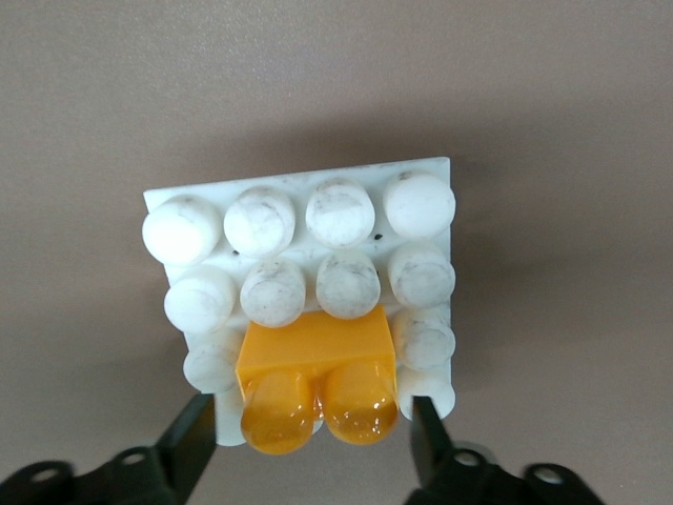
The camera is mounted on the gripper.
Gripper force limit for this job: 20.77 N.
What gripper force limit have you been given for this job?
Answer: The gripper force limit for this job is 20.77 N.
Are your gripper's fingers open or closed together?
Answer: The gripper's fingers are open, with a gap between them.
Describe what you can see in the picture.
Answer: An orange block with two rounded knobs sits on a white, marbled base covered in rounded pegs, with two black gripper fingers at the bottom of the view on a plain brownish surface.
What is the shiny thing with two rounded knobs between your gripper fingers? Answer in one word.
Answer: Block
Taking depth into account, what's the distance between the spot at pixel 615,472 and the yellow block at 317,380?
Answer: Just about 8.7 in.
